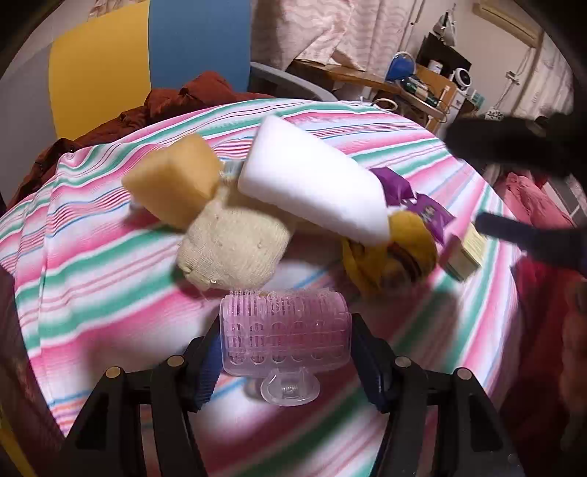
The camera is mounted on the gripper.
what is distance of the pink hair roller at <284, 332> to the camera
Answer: 10.3 cm
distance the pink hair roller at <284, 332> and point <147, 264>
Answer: 11.0 cm
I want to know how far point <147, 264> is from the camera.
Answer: 14.0 cm
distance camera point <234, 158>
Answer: 21.8 cm
